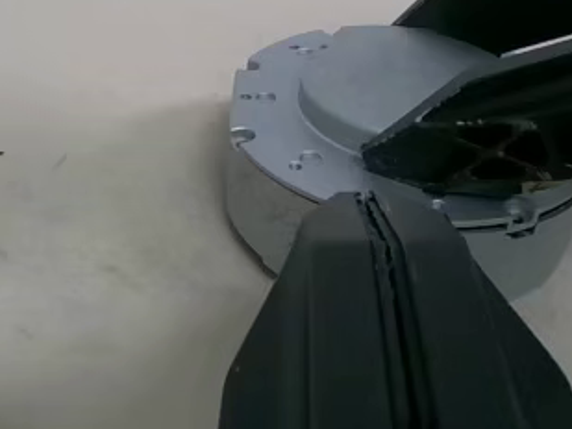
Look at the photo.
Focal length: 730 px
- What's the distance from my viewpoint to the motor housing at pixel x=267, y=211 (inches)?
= 6.3
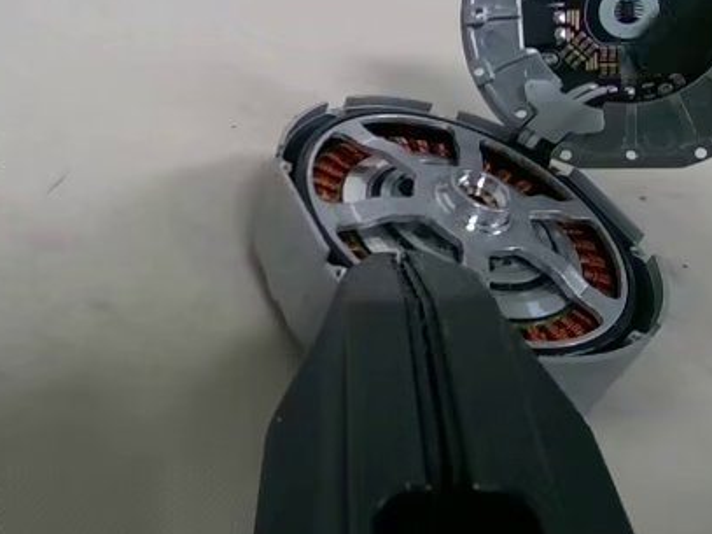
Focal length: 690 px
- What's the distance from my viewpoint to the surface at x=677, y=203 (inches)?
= 10.3
